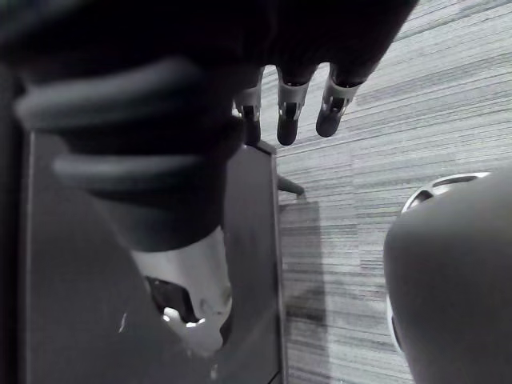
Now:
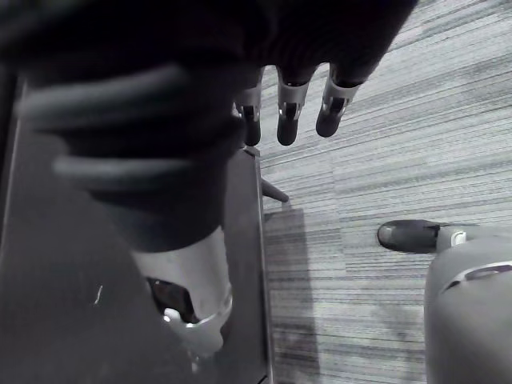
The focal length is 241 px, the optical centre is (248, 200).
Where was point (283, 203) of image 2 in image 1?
[298, 195]
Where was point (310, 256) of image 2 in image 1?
[324, 250]
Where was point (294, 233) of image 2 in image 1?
[308, 226]
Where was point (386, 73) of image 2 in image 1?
[415, 57]
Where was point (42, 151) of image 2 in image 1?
[61, 189]
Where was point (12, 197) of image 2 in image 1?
[36, 240]
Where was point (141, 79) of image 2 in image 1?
on the gripper
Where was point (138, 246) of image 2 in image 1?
on the gripper
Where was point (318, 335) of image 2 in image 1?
[329, 327]
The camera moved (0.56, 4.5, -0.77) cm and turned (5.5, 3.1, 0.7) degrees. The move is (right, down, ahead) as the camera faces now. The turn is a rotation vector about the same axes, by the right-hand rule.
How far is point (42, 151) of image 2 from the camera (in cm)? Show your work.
Same point in image 1: (61, 189)
Lens distortion: small
With the camera's turn undone = (61, 189) rotated by (-5.5, -3.1, -0.7) degrees = (39, 215)
Shift in y = 215 - 151 = 64 px
Pixels from centre = 215 - 200 = 15 px
Depth = (focal length × move down - pixels from centre × move ahead) / shift = (241 × 4.5 - 15 × (-0.77)) / 64 = (1084.5 - (-11.55)) / 64 = 1096.05 / 64 = 17.1 cm
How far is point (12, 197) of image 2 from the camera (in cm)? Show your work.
Same point in image 1: (36, 240)
Lens distortion: small
With the camera's turn undone = (36, 240) rotated by (-5.5, -3.1, -0.7) degrees = (7, 270)
Shift in y = 270 - 197 = 73 px
Pixels from centre = 270 - 200 = 70 px
Depth = (focal length × move down - pixels from centre × move ahead) / shift = (241 × 4.5 - 70 × (-0.77)) / 73 = (1084.5 - (-53.9)) / 73 = 1138.4 / 73 = 15.6 cm
